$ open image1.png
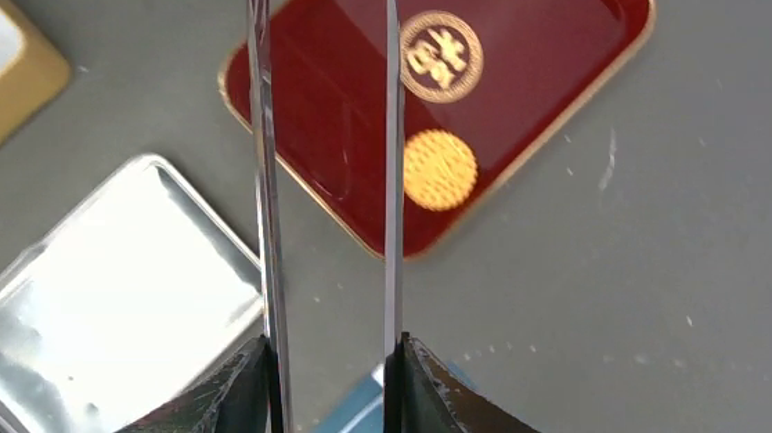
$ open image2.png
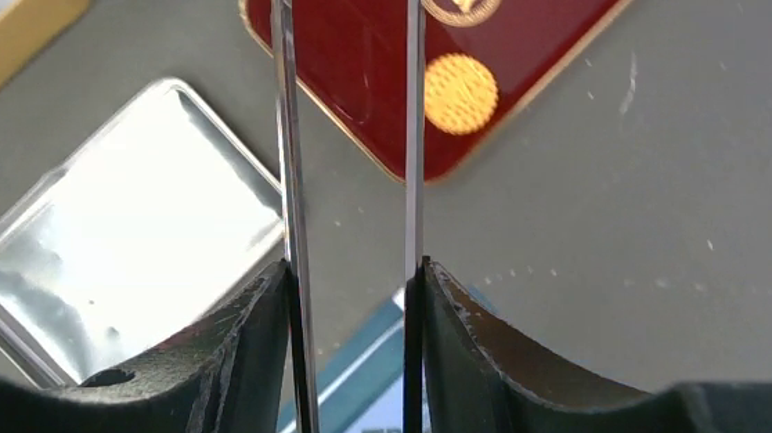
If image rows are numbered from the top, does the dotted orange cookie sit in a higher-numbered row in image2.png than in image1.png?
no
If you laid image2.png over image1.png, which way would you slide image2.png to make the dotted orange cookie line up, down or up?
down
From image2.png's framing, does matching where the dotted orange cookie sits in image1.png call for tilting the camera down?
no
